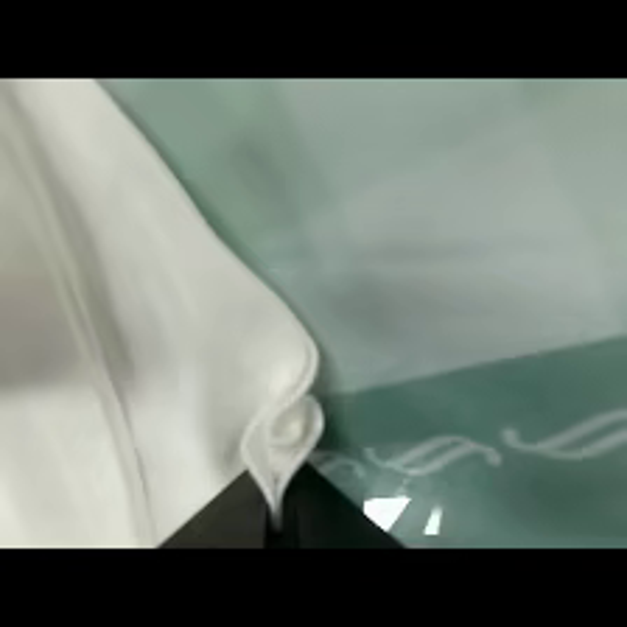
Q1. Along the viewing direction, how far away is the surface at column 491, row 194?
A1. 120 mm

Q2. What distance separates the surface at column 396, row 191 from the camera?
A2. 130 mm

Q3. what is distance of the surface at column 222, row 522 to the camera
A3. 141 mm

Q4. farther from camera: the surface at column 267, row 219 or the surface at column 547, row 267?
A4. The surface at column 267, row 219

Q5. Say the depth of the surface at column 541, row 306.
A5. 127 mm

Q6. The surface at column 345, row 236: less than 80 mm from camera?
A6. No

Q7. In three-dimensional space, how far apart are the surface at column 396, row 191 and the surface at column 267, row 219?
A7. 33 mm

